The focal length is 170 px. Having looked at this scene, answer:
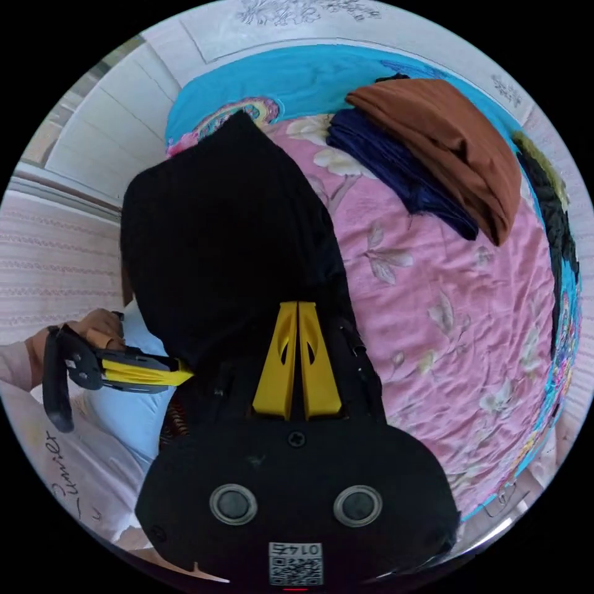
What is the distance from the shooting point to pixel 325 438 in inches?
1.73

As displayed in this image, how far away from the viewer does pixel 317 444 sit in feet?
0.14

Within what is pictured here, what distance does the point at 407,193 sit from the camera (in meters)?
0.20

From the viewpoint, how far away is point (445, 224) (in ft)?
0.58

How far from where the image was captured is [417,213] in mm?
191

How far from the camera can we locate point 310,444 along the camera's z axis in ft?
0.14

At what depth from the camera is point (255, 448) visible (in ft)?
0.14
